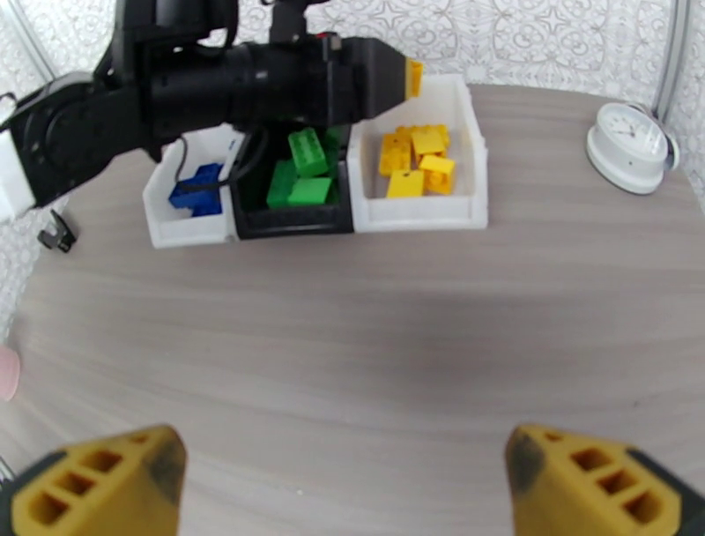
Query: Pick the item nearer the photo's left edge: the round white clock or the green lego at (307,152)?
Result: The green lego
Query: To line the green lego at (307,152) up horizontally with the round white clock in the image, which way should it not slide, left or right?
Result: Left
